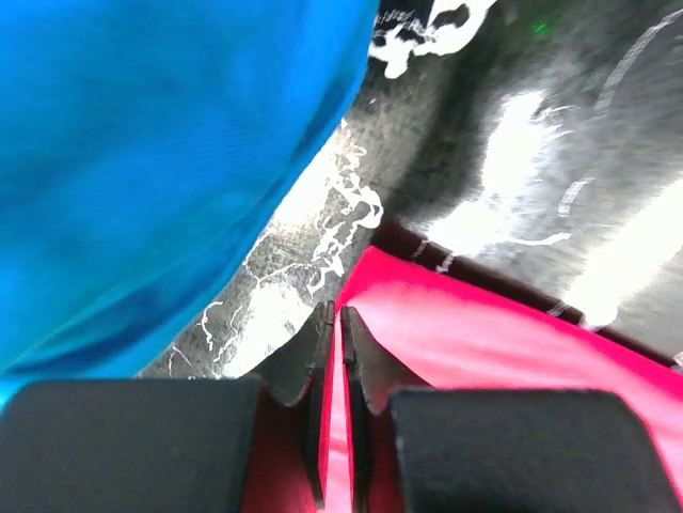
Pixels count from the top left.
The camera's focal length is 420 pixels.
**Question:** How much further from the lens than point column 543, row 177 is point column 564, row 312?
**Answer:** 0.027 m.

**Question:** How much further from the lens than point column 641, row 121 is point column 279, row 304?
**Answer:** 0.079 m.

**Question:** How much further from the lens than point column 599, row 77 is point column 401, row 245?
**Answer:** 0.047 m.

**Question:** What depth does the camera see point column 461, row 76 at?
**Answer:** 0.129 m.

